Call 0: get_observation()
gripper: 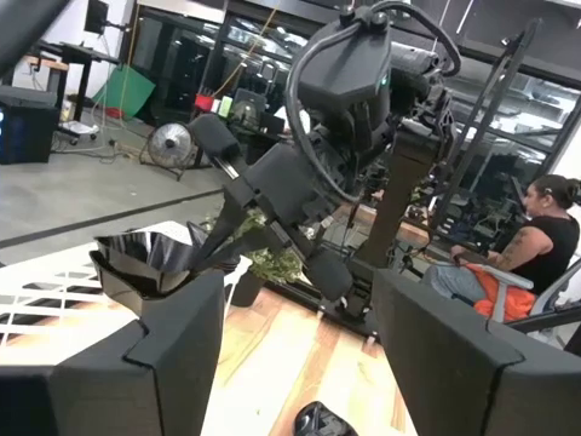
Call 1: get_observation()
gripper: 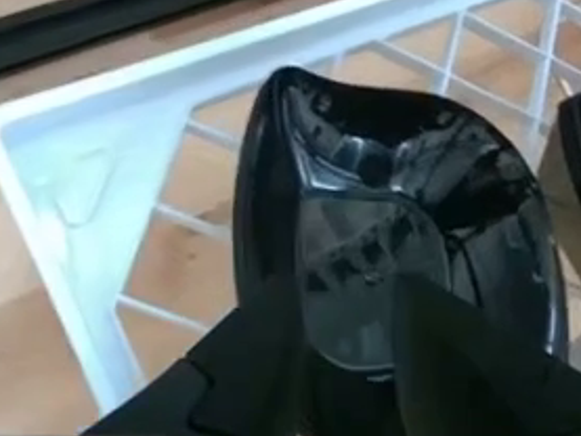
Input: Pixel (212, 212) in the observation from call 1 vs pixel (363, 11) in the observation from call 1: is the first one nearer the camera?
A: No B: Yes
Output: A
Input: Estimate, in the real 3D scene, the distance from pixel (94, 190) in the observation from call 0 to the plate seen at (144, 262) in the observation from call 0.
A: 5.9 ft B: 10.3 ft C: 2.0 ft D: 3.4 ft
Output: B
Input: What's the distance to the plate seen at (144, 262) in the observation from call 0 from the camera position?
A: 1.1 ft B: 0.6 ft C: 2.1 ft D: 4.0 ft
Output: A
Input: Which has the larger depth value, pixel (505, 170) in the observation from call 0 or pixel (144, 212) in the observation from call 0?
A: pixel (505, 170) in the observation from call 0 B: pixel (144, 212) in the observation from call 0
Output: A
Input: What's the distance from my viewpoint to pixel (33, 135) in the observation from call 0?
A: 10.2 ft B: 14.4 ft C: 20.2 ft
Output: A
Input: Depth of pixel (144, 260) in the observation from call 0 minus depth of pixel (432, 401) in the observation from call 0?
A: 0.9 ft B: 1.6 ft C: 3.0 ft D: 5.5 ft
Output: A
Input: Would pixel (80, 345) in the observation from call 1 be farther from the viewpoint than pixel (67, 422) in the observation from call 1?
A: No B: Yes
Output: A
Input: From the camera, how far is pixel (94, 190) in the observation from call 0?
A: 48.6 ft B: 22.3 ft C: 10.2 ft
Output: C
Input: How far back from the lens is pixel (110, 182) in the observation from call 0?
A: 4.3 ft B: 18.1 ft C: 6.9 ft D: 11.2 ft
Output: D
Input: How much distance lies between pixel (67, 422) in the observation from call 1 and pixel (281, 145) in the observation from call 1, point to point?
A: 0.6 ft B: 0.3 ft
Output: A
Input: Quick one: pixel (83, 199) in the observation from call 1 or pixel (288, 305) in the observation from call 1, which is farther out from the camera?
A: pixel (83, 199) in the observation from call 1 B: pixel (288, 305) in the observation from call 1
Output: A
